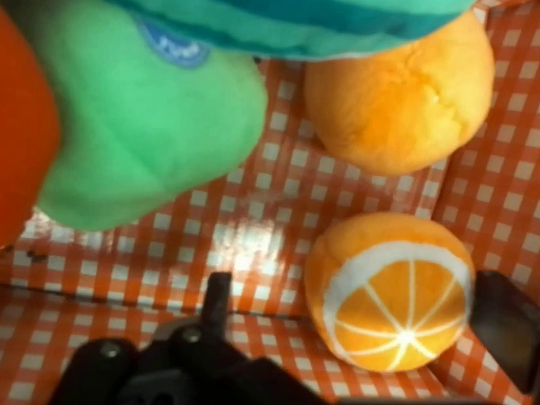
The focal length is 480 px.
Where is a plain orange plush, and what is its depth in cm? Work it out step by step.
Position in the image: (400, 103)
Endpoints: (316, 133), (493, 73)
Size in the image = √((493 - 316)² + (133 - 73)²) = 187 px
Real size ≈ 5.3 cm
Depth = focal length × real size / size in the image = 480 × 5.3 / 187 = 13.6 cm
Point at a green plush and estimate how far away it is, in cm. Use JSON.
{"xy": [152, 123], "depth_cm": 9.8}
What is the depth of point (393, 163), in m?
0.146
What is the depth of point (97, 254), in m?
0.169
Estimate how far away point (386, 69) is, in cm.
13.1
